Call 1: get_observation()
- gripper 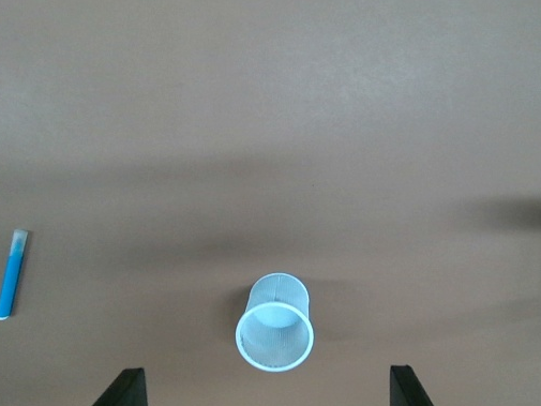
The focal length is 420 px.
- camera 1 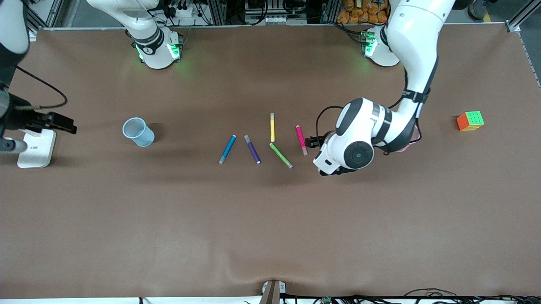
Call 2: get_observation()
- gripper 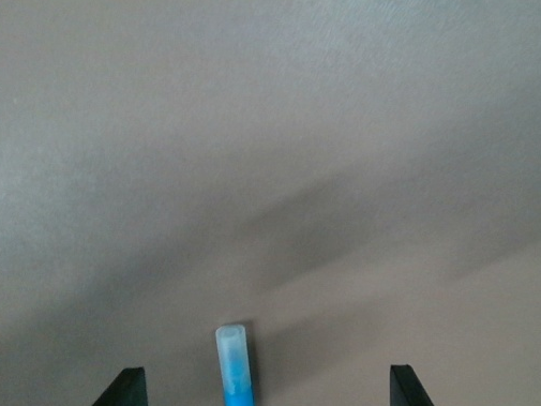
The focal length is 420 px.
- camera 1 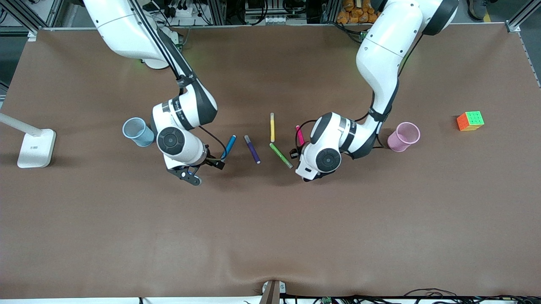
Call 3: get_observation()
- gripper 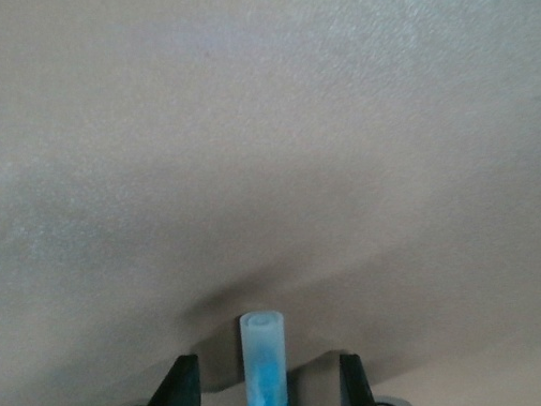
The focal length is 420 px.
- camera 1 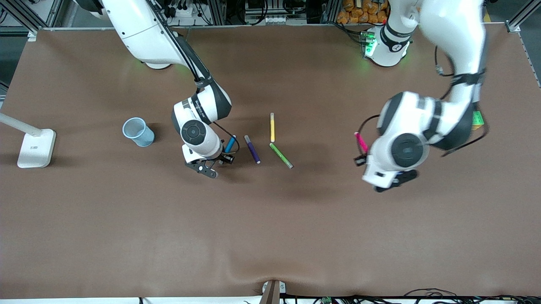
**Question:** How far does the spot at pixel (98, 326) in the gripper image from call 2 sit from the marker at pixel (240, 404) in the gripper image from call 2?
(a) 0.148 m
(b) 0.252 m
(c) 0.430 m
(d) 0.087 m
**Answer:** d

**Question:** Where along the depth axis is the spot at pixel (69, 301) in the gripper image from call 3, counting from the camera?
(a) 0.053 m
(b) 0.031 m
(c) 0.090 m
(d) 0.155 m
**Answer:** d

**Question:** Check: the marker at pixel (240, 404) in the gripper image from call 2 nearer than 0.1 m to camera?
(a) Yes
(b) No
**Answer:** b

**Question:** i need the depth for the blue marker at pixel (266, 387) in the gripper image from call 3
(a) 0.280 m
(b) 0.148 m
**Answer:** b

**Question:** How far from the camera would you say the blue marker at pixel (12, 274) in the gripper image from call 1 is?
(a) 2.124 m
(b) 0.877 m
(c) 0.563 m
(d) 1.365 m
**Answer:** c

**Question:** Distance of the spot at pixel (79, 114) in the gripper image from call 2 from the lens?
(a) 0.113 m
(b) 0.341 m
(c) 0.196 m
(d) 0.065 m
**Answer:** c

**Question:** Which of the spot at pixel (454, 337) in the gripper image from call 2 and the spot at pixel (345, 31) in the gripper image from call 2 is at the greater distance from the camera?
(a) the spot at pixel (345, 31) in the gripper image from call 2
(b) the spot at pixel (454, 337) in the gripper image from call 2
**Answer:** b

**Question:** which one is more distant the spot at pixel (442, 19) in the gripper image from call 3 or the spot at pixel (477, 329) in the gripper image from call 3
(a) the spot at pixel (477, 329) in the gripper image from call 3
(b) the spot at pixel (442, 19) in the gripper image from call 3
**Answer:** a

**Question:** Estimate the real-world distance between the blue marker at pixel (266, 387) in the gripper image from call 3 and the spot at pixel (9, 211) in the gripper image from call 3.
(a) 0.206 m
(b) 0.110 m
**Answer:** b

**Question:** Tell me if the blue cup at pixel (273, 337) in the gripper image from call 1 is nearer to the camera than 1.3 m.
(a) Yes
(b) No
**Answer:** a

